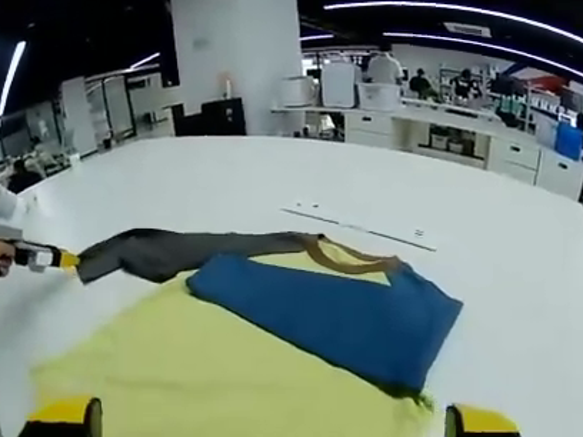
Which one is closer to the lens, the spot at pixel (x=235, y=162) or the spot at pixel (x=395, y=109), in this image? Reply in plain English. Looks like the spot at pixel (x=235, y=162).
How far into the scene is the spot at pixel (x=476, y=252), counting from the camera? I need it in metres. Roughly is fine. Reply in plain English. Approximately 0.4m.
Distance of the spot at pixel (x=447, y=67) from the lens? I need it in metres. Roughly is fine. Reply in plain English. Its depth is about 5.1m.
Estimate the distance that separates the spot at pixel (x=235, y=162) and the spot at pixel (x=476, y=252). I need it in metres. Roughly is fine. Reply in plain English. It's about 0.7m.
I want to know how far the spot at pixel (x=395, y=109) is from the spot at pixel (x=320, y=343). I need it in metres. Roughly is fine. Reply in plain English. The distance is about 2.4m.
how far away is the spot at pixel (x=336, y=94) from the camera in this shot
I need it in metres. Roughly is fine. Reply in plain English. It's 2.4m away.
